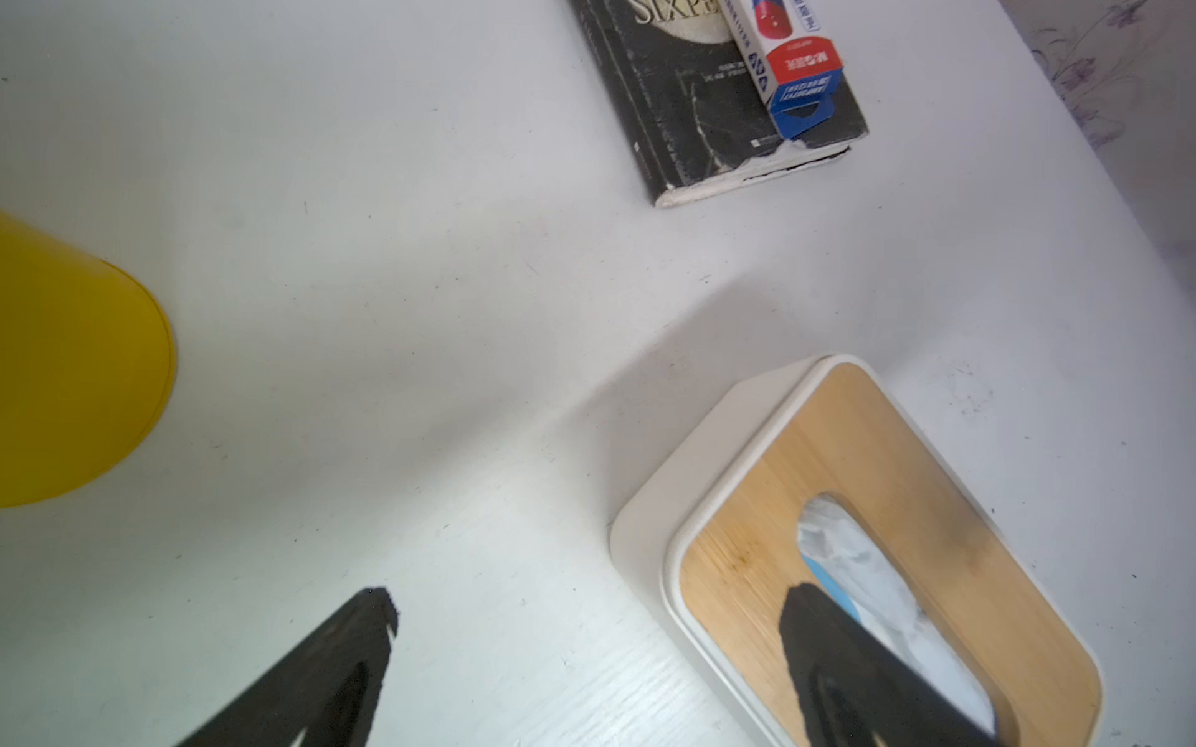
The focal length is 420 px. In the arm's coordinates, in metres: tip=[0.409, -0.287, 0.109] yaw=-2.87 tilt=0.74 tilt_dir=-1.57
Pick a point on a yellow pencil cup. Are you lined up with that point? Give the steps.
Yellow pencil cup: at (106, 369)
Going straight down, the gripper lands at: (539, 542)
Gap right in the image ≈ -0.147 m
Gap up in the image ≈ 0.060 m
Image right, in the arm's axes = (cos(yaw), sin(yaw)) = (cos(-2.87), sin(-2.87)) = (-0.963, -0.268)
Image up, in the arm's axes = (-sin(yaw), cos(yaw)) = (0.268, -0.963)
Move = gap right × image right + gap up × image up = -0.147 × (-0.963, -0.268) + 0.060 × (0.268, -0.963) = (0.158, -0.018) m
New position = tip + move = (0.409, -0.287) + (0.158, -0.018) = (0.567, -0.305) m
Distance to move = √(0.158² + (-0.018)²) = 0.159 m
Lined up (within 0.02 m)? 0.159 ≥ 0.02, so no
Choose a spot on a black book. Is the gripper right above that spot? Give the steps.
Black book: at (707, 146)
Going straight down, the gripper lands at: (539, 542)
Gap right in the image ≈ 0.087 m
Gap up in the image ≈ 0.192 m
Image right, in the arm's axes = (cos(yaw), sin(yaw)) = (cos(-2.87), sin(-2.87)) = (-0.963, -0.268)
Image up, in the arm's axes = (-sin(yaw), cos(yaw)) = (0.268, -0.963)
Move = gap right × image right + gap up × image up = 0.087 × (-0.963, -0.268) + 0.192 × (0.268, -0.963) = (-0.032, -0.208) m
New position = tip + move = (0.409, -0.287) + (-0.032, -0.208) = (0.377, -0.495) m
Distance to move = √((-0.032)² + (-0.208)²) = 0.210 m
Lined up (within 0.02 m)? 0.210 ≥ 0.02, so no
